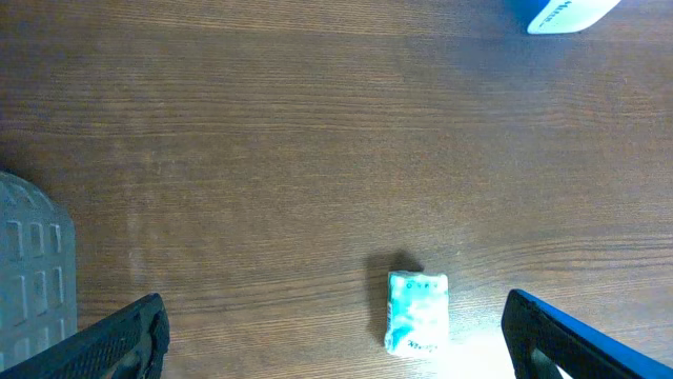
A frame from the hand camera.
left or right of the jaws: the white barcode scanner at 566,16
right
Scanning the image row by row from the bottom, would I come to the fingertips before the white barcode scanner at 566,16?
yes
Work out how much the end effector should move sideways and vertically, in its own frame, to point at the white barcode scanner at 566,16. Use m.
0.252 right; 0.081 up
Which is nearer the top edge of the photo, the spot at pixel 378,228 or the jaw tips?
the spot at pixel 378,228
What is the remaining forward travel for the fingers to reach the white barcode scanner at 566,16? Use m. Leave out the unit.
0.350
